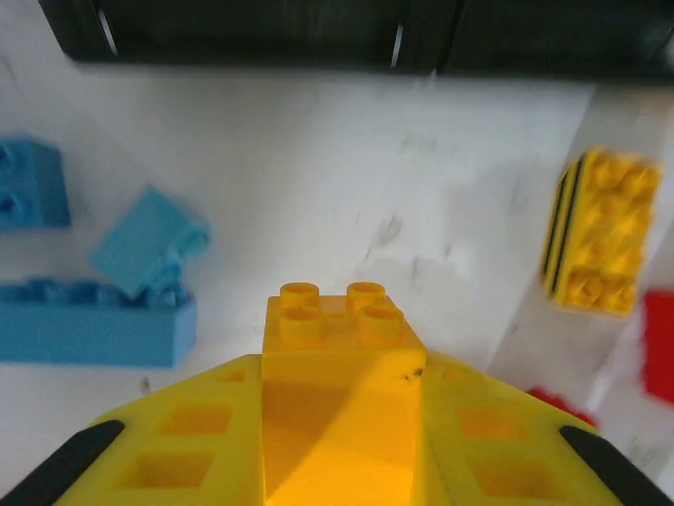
**Camera-to-black bins seen at (x=263, y=32) range? Measure in millimeters. Roughly is fine.**
130

**Where along the depth axis is the yellow-orange lego seen at (x=335, y=316), counting from the camera? Measure in millimeters. Roughly is fine.**
94

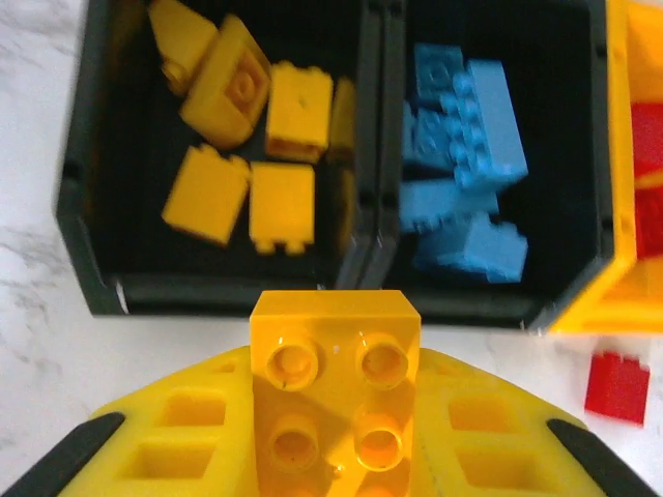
**Camera-to-yellow-orange brick seen at (x=334, y=343) range? Measure in millimeters. Roughly is fine.**
75

**Where along the depth axis is point (x=469, y=110), counting from the camera? Measure in millimeters. Roughly is fine.**
212

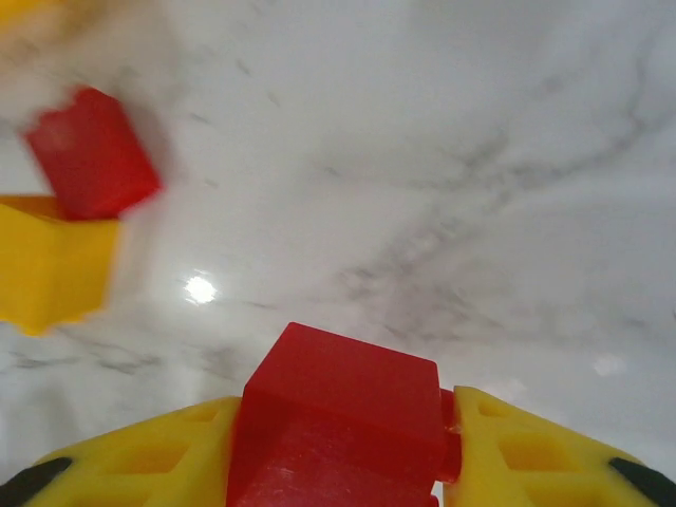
**Camera-to-red brick seen at (x=343, y=407) range? Measure in millimeters. Roughly is fine.**
78

**Where along the depth axis is point (x=76, y=82), counting from the camera? Measure in millimeters. Roughly is fine.**
155

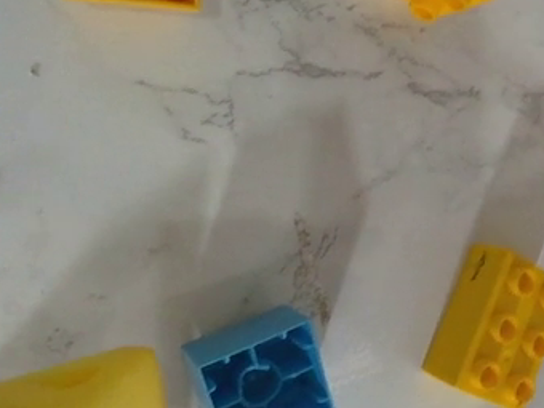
**Camera-to-upside-down blue brick seen at (x=260, y=386) range? Measure in millimeters. Roughly is fine.**
176

**Where along the depth axis is the small yellow brick seen at (x=496, y=325), counting from the camera? Measure in millimeters. Roughly is fine.**
191

